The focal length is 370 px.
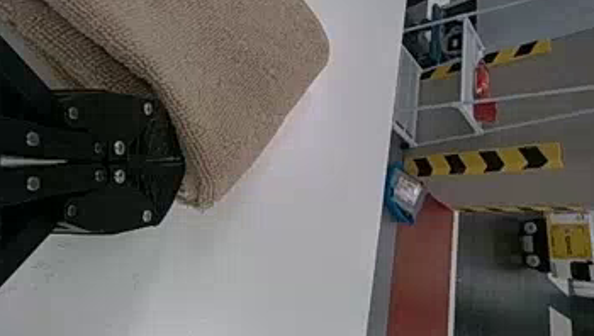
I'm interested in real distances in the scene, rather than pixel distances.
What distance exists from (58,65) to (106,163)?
0.070 meters

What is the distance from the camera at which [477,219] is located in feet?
10.682

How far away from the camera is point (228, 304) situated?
25.7 centimetres

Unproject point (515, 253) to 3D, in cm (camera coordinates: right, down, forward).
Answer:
(245.6, 96.5, 407.7)

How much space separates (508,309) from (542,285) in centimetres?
173.0

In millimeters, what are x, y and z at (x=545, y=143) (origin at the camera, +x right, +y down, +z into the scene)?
(1189, -118, 1713)

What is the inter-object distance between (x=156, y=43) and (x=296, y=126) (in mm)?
143

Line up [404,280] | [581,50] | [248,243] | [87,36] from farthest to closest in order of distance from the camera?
[404,280]
[581,50]
[248,243]
[87,36]

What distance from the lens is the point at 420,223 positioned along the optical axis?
241.8 cm

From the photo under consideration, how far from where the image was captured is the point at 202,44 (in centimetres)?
23.5

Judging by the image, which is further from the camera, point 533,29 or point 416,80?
point 416,80

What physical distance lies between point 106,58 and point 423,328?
2.566 m

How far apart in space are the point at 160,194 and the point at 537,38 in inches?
92.71

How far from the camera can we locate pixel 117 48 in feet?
0.633

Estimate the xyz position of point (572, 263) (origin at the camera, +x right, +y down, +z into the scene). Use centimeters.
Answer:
(309.7, 107.7, 403.8)

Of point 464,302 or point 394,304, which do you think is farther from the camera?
point 464,302

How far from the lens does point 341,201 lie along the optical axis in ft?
1.188

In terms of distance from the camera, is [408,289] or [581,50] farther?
[408,289]

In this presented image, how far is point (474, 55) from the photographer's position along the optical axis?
189.2cm

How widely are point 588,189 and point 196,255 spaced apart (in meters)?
2.296

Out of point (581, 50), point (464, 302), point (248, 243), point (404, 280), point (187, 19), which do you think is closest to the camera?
point (187, 19)

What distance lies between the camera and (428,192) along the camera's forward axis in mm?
2517

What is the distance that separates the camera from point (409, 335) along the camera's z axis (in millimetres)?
2226
